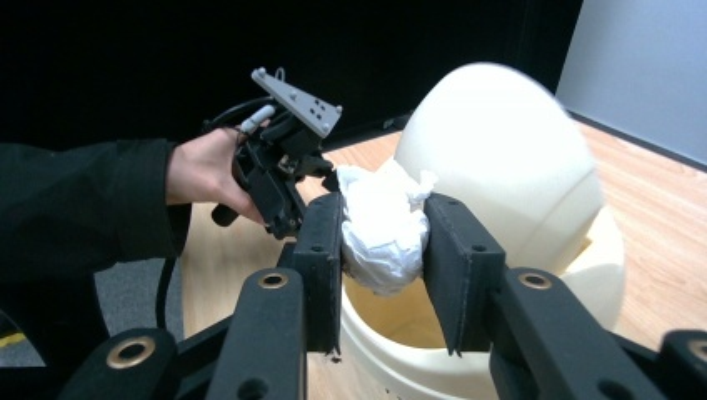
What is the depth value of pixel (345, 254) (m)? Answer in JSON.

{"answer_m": 0.090}

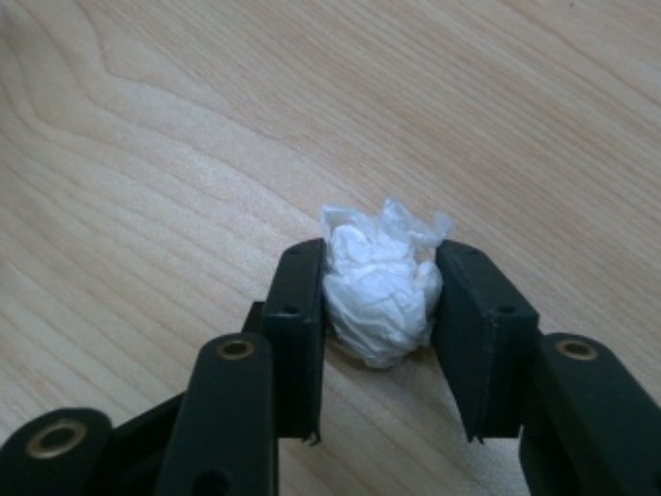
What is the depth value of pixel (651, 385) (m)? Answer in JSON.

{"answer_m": 0.106}

